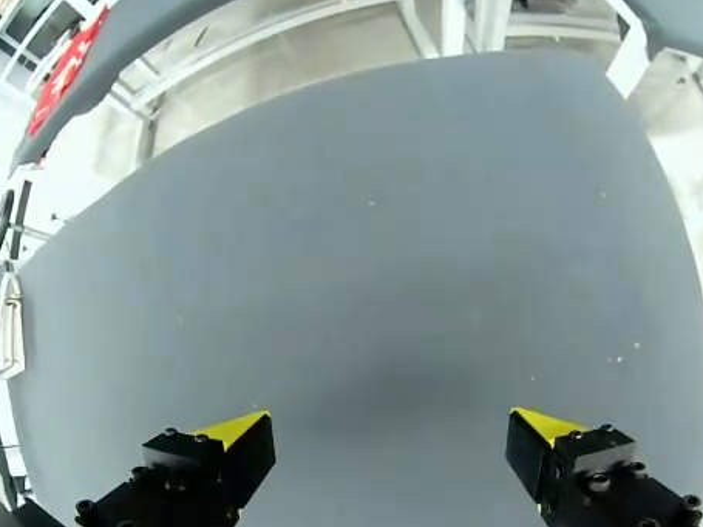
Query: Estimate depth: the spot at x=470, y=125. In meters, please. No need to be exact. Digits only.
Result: 0.25
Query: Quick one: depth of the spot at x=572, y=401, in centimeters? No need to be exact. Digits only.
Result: 18
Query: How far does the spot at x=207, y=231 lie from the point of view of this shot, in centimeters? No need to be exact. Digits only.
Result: 28
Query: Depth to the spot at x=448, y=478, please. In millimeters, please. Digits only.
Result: 189
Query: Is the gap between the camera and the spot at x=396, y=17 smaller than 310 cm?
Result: Yep.
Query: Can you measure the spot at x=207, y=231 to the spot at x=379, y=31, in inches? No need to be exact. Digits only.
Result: 58
